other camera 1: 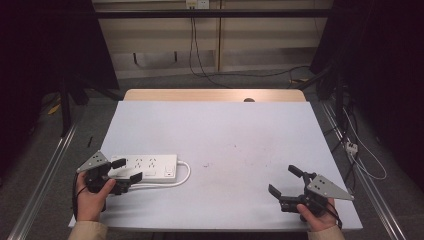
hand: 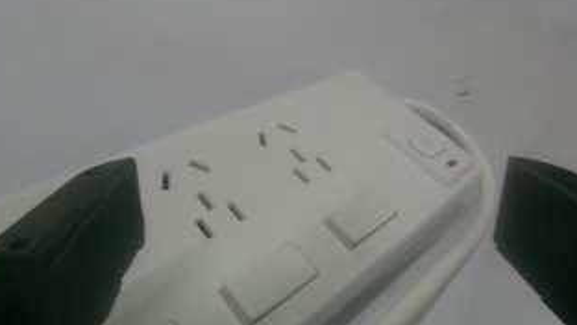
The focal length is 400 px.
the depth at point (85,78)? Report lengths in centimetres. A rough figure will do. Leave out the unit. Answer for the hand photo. 20
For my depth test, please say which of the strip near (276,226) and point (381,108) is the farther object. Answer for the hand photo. point (381,108)
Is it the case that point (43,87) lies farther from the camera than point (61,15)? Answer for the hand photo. no
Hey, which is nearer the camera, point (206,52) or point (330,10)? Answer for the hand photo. point (206,52)
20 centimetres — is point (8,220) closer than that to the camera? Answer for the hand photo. yes
